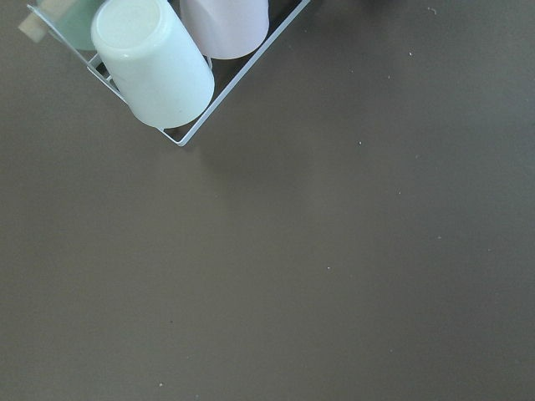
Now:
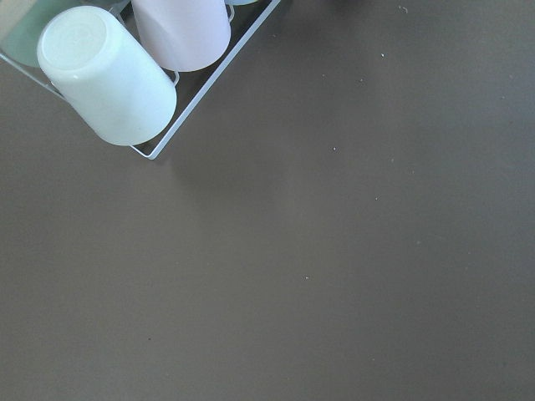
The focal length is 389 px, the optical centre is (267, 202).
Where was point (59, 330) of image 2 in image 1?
[84, 308]
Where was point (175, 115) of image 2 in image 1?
[210, 102]
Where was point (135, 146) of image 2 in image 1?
[167, 131]
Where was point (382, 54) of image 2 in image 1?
[410, 53]
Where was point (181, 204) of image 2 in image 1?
[208, 190]
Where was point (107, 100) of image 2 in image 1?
[153, 81]
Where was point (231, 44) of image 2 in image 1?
[267, 35]
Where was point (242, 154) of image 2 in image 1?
[269, 145]
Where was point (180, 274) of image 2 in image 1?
[204, 259]
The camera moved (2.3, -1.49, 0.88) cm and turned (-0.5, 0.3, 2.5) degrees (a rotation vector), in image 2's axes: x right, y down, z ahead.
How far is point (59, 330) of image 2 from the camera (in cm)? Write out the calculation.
Same point in image 1: (84, 308)
Lens distortion: small
With the camera's turn undone = (84, 308) rotated by (0.5, -0.3, -2.5) degrees = (87, 313)
Disparity in x = 87 − 59 = 28 px
Pixels from centre = 87 − 267 = -180 px
Depth = (focal length × move right − pixels from centre × move ahead) ÷ disparity = (389 × 2.3 − (-180) × 0.88) ÷ 28 = (894.7 − (-158.4)) ÷ 28 = 1053.1 ÷ 28 = 37.6 cm
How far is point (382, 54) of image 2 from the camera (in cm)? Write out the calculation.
Same point in image 1: (410, 53)
Lens distortion: small
With the camera's turn undone = (410, 53) rotated by (0.5, -0.3, -2.5) degrees = (401, 43)
Disparity in x = 401 − 382 = 19 px
Pixels from centre = 401 − 267 = 134 px
Depth = (focal length × move right − pixels from centre × move ahead) ÷ disparity = (389 × 2.3 − 134 × 0.88) ÷ 19 = (894.7 − 117.92) ÷ 19 = 776.78 ÷ 19 = 40.9 cm
